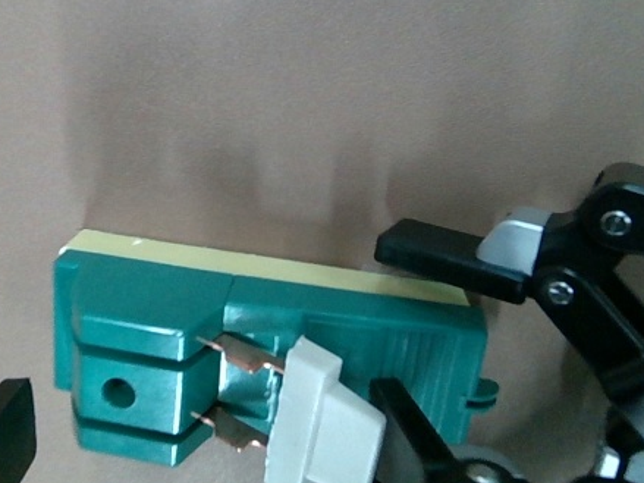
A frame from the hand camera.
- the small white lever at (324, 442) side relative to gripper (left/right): right
